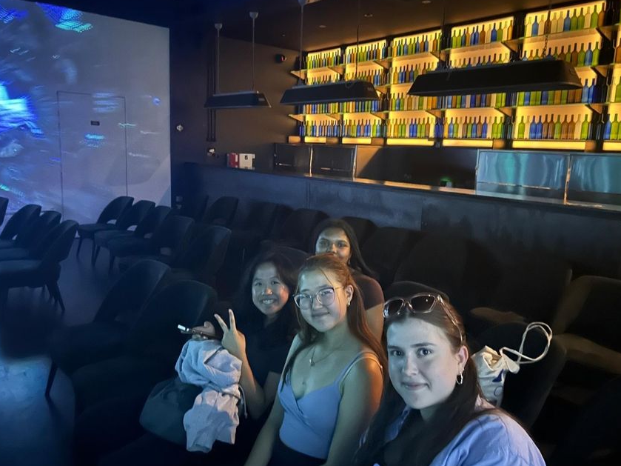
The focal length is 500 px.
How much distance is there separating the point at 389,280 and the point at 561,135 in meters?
3.34

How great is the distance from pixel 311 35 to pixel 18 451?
6.85 m

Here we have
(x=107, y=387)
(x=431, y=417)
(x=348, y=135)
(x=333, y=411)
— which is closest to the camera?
(x=431, y=417)

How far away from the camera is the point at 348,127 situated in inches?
332

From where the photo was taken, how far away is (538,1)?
5.44 metres

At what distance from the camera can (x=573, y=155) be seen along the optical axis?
5.20 m

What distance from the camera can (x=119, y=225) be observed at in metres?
6.15

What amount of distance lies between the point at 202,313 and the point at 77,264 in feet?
14.4

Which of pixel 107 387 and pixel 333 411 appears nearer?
pixel 333 411

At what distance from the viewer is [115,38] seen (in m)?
7.40

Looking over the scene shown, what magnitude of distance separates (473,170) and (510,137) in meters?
0.58

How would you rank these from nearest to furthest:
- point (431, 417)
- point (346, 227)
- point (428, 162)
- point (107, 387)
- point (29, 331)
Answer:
point (431, 417) → point (107, 387) → point (346, 227) → point (29, 331) → point (428, 162)

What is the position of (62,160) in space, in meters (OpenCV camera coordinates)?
(-3.57, -1.04, 7.16)

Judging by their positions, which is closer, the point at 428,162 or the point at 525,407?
the point at 525,407

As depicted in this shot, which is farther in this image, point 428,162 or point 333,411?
point 428,162

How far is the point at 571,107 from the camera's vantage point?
5.68 metres

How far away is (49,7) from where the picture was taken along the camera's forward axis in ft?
22.5

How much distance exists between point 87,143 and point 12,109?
1.03 metres

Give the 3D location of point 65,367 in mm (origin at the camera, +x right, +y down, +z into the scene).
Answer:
(-1273, 696, 2591)

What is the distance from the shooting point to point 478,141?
6424mm

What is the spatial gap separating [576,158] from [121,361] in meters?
4.78

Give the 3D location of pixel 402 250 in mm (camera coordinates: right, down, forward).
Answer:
(719, 133, 3907)

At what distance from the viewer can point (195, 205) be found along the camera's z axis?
25.4ft
